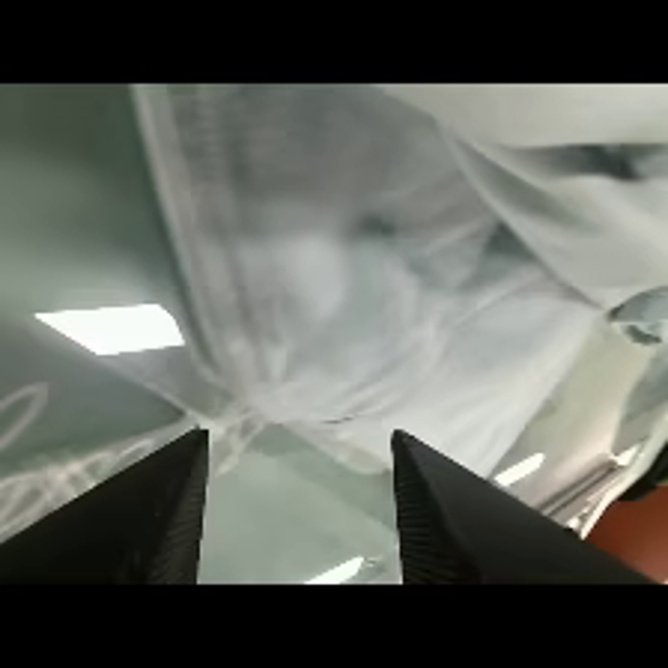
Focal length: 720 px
How far from the camera would you say the spot at (43, 126) is? Give it in millimeters.
=> Its depth is about 113 millimeters.
How far from the camera would you say the spot at (82, 111) is? Give it in millimeters.
=> Its depth is about 116 millimeters.
How far from the camera would you say the spot at (195, 162) is? Give it in millimeters.
=> Its depth is about 136 millimeters.
